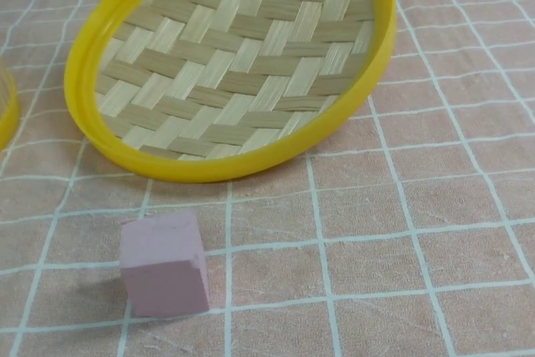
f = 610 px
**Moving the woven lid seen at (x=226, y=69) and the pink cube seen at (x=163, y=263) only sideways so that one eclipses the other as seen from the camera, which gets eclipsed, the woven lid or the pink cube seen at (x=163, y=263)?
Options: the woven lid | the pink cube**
the woven lid

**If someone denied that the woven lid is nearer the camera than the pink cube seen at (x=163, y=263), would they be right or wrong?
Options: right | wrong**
right

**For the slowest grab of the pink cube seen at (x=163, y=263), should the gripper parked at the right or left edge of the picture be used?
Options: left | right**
right

